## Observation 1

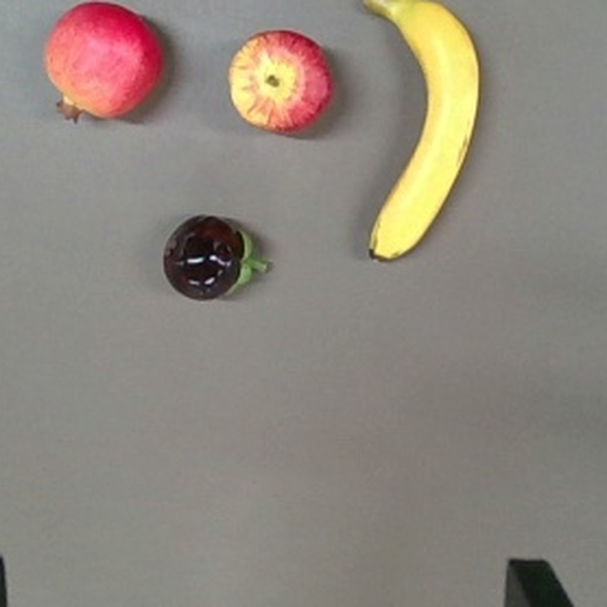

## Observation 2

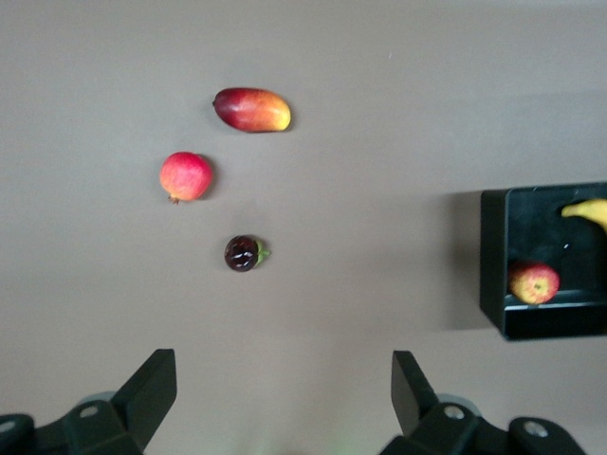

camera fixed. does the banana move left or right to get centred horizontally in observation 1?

Left

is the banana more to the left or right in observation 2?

Right

